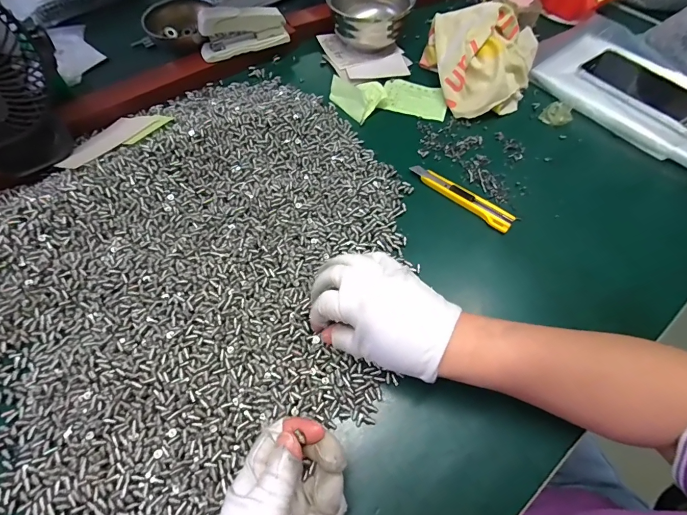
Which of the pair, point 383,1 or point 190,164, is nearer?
point 190,164

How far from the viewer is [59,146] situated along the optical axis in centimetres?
42.8

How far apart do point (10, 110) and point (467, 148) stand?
49.7cm

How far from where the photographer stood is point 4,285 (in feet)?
1.116

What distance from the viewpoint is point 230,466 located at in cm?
27.4

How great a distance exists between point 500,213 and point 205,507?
38.3 cm

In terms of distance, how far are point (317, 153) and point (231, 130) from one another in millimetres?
105

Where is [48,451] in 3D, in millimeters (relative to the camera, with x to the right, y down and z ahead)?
(-236, 155, 287)

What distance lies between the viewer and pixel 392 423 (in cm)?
29.9

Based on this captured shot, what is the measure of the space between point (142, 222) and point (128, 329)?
0.117m

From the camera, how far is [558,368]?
260 millimetres

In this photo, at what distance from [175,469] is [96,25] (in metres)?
0.694

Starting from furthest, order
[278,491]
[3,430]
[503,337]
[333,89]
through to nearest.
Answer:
[333,89] → [3,430] → [503,337] → [278,491]

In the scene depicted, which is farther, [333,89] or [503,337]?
[333,89]

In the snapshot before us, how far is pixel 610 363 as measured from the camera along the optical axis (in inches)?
10.45

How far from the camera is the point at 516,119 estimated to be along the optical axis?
19.38 inches

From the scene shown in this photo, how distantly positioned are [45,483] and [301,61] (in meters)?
0.571

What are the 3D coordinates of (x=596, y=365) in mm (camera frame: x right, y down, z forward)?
(186, 80, 265)

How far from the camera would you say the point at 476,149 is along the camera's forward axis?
0.457 metres

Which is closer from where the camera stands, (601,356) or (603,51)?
(601,356)

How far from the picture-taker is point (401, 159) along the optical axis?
1.467 ft

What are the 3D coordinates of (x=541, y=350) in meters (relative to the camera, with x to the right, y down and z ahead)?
(0.145, 0.068, 0.265)

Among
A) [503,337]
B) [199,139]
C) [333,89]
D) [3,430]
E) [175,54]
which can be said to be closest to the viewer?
[503,337]
